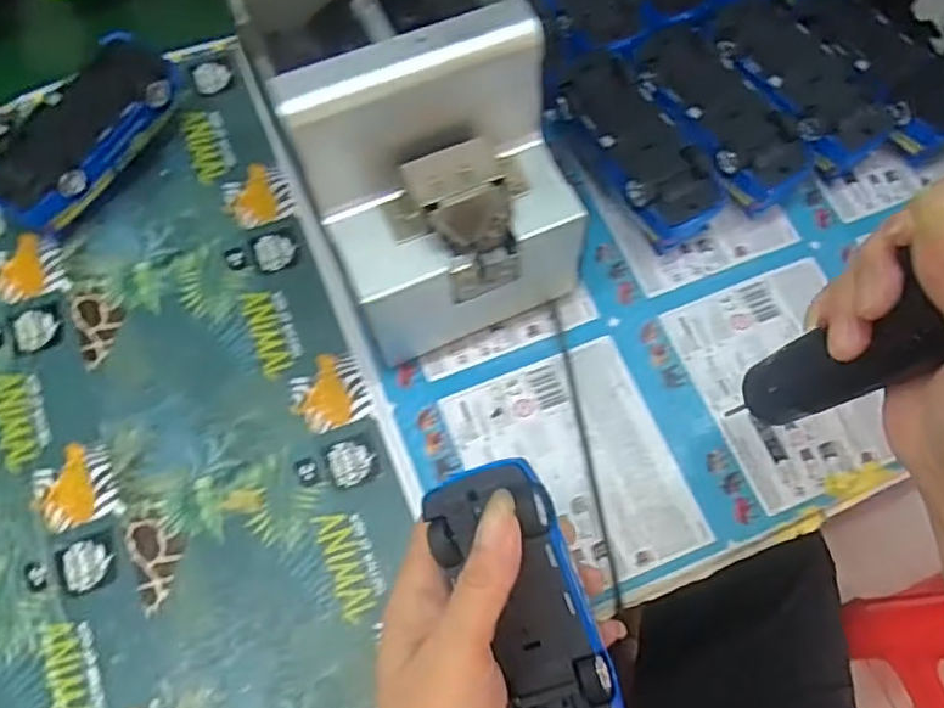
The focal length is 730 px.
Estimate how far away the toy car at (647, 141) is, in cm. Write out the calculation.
Edge pixels: (564, 72), (704, 228)
Real size: about 13.0 cm
Apparent size = sqrt((704 - 564)^2 + (228 - 72)^2) = 210 px
Distance from the camera = focal length * real size / apparent size = 730 * 13.0 / 210 = 45.2 cm
